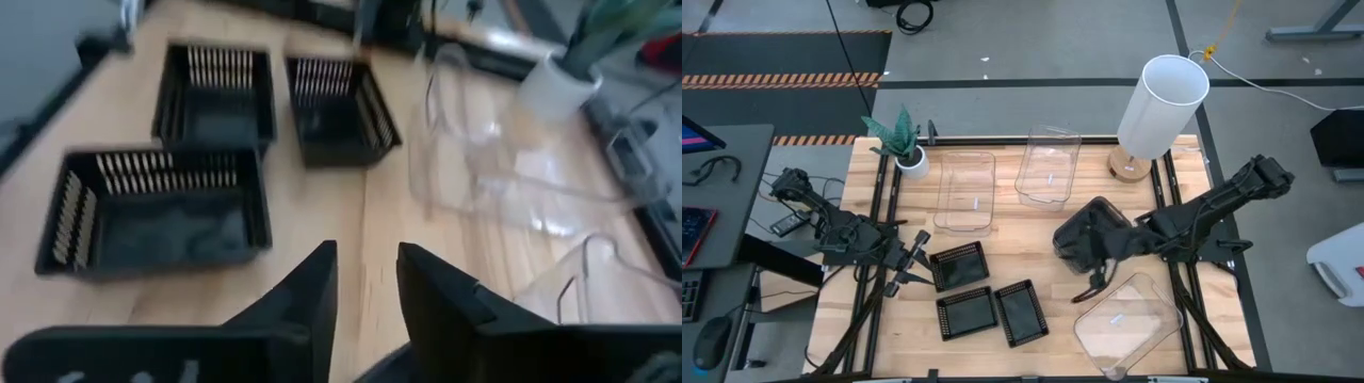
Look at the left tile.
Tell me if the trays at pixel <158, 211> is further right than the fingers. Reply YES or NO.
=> NO
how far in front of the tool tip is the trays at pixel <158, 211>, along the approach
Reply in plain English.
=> The approach-axis offset between the TCP and the trays at pixel <158, 211> is 0.195 m.
